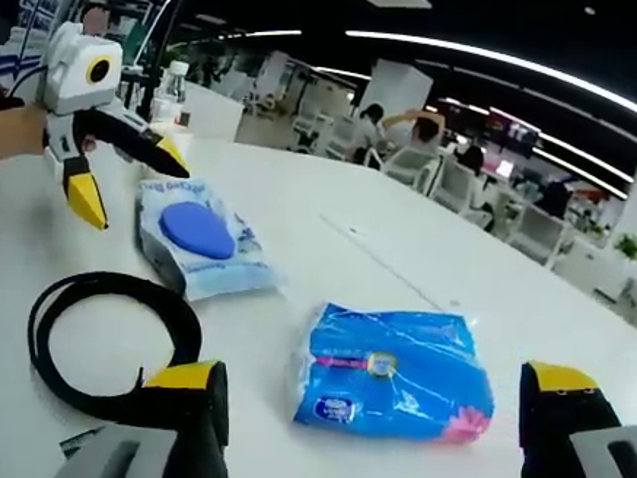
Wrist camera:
> Is it the case that the spot at (x=184, y=99) is closer to the camera than the spot at (x=175, y=341)? Answer in JSON.
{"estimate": false}
> Could you check if the spot at (x=585, y=314) is closer to the camera than 29 centimetres? Answer in JSON.
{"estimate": false}
> Let me know the depth of the spot at (x=563, y=216). I need it in centimeters. Answer in JSON.
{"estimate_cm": 190.3}
> Find out if the spot at (x=481, y=338) is farther than 70 centimetres from the camera
Answer in JSON.
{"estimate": false}
> Next, the distance between the spot at (x=174, y=379) and the spot at (x=585, y=314). I need it in centimeters. Answer in JSON.
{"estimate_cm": 74.2}
> Work out how far the spot at (x=184, y=99) is from the spot at (x=481, y=338). I need it in centimeters. Answer in JSON.
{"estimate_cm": 55.3}
> depth from camera for the spot at (x=174, y=379)
I need it in centimeters. Answer in JSON.
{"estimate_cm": 9.1}
> For this image, determine the depth of the spot at (x=117, y=311). I need it in centimeters. Answer in JSON.
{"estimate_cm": 19.7}
